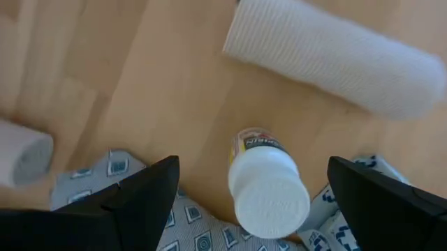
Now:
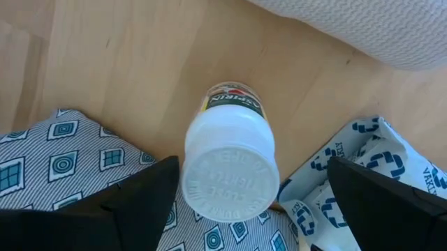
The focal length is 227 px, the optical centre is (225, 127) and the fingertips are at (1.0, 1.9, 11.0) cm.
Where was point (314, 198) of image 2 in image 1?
[328, 227]
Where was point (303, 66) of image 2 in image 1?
[311, 116]
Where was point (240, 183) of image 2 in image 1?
[280, 206]
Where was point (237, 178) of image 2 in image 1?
[279, 201]
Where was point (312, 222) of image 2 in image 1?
[329, 249]
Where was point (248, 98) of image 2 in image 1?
[274, 141]
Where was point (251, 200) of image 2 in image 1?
[288, 219]
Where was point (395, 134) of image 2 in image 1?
[390, 168]
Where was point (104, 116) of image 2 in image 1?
[148, 156]
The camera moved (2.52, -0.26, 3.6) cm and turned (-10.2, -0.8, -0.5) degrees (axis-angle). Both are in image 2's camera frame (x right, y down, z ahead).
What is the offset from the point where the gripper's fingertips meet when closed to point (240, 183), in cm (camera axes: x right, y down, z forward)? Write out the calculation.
Match in image 1: (280, 206)
Lens distortion: small
Without the rotation = (280, 206) rotated by (10.2, 0.8, 0.5) degrees = (280, 164)
Disparity in x = 280 - 240 = 40 px
Pixels from centre = 280 - 225 = 55 px
Depth = (focal length · move right - pixels from centre · move ahead) / disparity = (227 · 2.52 - 55 · 3.6) / 40 = (572.04 - 198) / 40 = 374.04 / 40 = 9.4 cm
Right of the camera = (x - centre x) · depth / focal length = (240 - 225) · 9.4 / 227 = 0.6 cm
Down from the camera = (y - centre y) · depth / focal length = (183 - 127) · 9.4 / 227 = 2.3 cm
From the fingertips = (right, down, depth) - fingertips = (0.6, 2.3, 9.4) - (1.0, 1.9, 11.0) = (-0.4, 0.4, -1.6) cm
Between the fingers? yes
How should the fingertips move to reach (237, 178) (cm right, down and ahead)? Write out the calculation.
Match in image 1: (279, 201)
Lens distortion: small
Without the rotation = (279, 201) rotated by (10.2, 0.8, 0.5) degrees = (280, 159)
Disparity in x = 280 - 237 = 43 px
Pixels from centre = 280 - 225 = 55 px
Depth = (focal length · move right - pixels from centre · move ahead) / disparity = (227 · 2.52 - 55 · 3.6) / 43 = (572.04 - 198) / 43 = 374.04 / 43 = 8.7 cm
Right of the camera = (x - centre x) · depth / focal length = (237 - 225) · 8.7 / 227 = 0.5 cm
Down from the camera = (y - centre y) · depth / focal length = (178 - 127) · 8.7 / 227 = 2.0 cm
From the fingertips = (right, down, depth) - fingertips = (0.5, 2.0, 8.7) - (1.0, 1.9, 11.0) = (-0.5, 0.1, -2.3) cm
Between the fingers? yes
